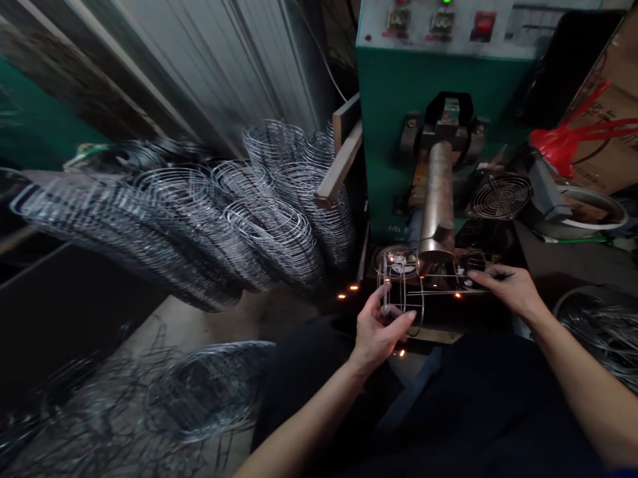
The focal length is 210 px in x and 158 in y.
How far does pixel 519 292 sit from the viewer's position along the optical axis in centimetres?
23.1

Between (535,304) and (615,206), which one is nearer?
(535,304)

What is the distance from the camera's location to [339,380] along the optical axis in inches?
11.48

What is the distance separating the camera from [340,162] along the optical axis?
40.7 cm

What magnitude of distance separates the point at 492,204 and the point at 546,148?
19.5 centimetres

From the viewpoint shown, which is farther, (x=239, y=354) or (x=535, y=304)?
(x=239, y=354)

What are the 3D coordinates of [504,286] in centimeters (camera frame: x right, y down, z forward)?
(27.2, 9.7, 24.5)

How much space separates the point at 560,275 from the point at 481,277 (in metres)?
0.610

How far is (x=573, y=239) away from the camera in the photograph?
1.715 feet

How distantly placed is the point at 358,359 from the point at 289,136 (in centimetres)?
84.6

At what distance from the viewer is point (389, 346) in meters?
0.270

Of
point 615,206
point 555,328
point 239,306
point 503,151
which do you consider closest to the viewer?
point 555,328

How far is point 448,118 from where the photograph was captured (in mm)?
295

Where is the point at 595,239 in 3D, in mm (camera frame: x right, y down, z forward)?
(1036, 3, 505)

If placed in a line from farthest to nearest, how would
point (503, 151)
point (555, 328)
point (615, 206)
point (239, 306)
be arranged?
point (239, 306), point (615, 206), point (503, 151), point (555, 328)

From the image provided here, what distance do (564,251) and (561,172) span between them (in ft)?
1.628

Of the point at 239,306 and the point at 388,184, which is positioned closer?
the point at 388,184

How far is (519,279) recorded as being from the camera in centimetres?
23.6

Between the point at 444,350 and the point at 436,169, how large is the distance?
32.99 inches

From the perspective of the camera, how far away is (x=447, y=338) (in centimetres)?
66.1

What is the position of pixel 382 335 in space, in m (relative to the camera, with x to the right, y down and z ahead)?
(0.085, 0.177, 0.276)

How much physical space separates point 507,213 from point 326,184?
466mm

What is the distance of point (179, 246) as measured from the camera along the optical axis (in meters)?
0.829
